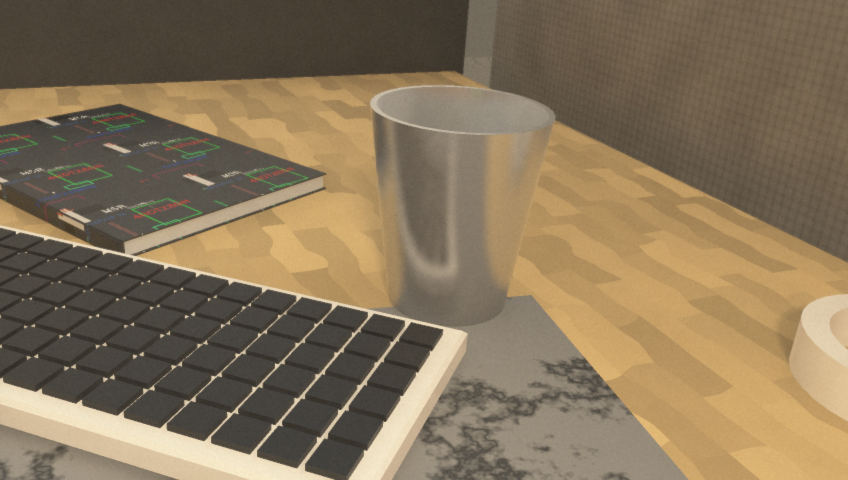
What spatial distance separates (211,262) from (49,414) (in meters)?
0.167

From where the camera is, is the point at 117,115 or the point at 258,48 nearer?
the point at 117,115

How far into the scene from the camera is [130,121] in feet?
2.180

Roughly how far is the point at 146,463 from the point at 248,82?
2.017ft

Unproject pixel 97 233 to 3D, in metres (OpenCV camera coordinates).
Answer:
(-0.188, -0.004, 0.470)

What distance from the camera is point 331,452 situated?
295mm

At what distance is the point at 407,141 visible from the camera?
373 mm

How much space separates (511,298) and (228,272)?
0.520ft

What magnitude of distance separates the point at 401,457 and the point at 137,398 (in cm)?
10.7

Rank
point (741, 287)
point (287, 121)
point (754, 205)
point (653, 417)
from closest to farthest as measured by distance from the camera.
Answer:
1. point (653, 417)
2. point (741, 287)
3. point (754, 205)
4. point (287, 121)

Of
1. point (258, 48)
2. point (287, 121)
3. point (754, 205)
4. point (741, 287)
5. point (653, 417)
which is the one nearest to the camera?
point (653, 417)

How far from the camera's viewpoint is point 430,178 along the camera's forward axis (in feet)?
1.236

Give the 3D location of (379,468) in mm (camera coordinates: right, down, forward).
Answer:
(-16, 82, 294)

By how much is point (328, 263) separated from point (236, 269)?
52 millimetres

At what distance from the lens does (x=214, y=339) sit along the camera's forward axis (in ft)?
1.181

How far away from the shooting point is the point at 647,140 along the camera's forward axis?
775 mm

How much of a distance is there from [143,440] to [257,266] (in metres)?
0.177

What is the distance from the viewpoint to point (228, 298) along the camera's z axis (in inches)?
15.58

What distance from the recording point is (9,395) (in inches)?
12.54

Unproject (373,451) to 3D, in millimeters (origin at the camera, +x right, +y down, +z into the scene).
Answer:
(-19, 78, 302)

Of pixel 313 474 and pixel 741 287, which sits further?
pixel 741 287

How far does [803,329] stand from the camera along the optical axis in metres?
0.391

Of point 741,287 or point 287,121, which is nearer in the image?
point 741,287
